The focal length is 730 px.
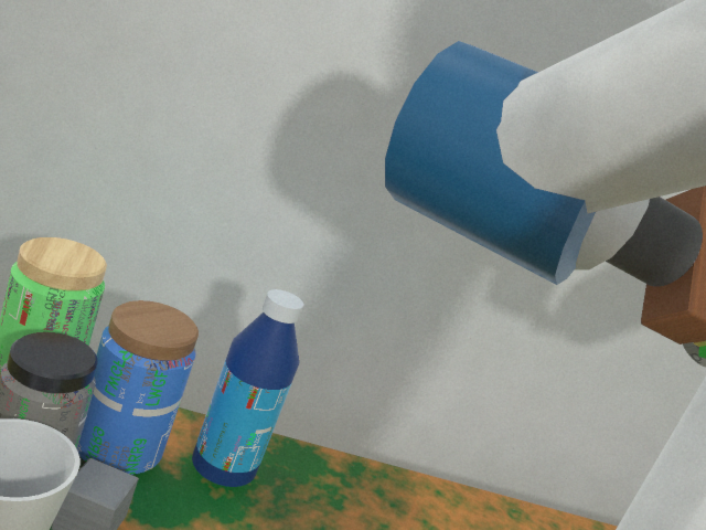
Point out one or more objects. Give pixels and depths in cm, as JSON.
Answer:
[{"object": "block", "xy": [96, 498], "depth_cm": 48.9}, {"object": "bottle", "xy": [249, 394], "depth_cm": 57.2}, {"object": "jar", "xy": [138, 385], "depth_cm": 53.4}]

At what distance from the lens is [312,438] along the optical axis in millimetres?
924

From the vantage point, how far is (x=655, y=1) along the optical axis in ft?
2.467

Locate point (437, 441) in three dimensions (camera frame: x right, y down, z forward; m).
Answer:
(0.108, 0.225, 0.938)

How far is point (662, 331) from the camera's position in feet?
1.574

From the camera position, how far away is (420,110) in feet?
1.348

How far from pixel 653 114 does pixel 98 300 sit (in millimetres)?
437

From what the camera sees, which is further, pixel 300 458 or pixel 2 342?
pixel 300 458

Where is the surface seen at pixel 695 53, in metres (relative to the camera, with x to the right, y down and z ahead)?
(0.136, -0.084, 0.290)

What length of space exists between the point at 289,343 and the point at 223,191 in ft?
0.915

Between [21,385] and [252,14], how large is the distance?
0.428 meters

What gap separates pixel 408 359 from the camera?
89.0 cm

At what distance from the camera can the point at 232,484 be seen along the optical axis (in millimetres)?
604

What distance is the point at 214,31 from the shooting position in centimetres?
73.5

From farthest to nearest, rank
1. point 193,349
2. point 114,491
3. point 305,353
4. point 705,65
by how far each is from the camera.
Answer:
1. point 305,353
2. point 193,349
3. point 114,491
4. point 705,65

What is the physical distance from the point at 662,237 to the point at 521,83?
5.32 inches

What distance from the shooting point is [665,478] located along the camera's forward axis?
0.218 meters

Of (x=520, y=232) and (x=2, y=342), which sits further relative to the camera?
(x=2, y=342)
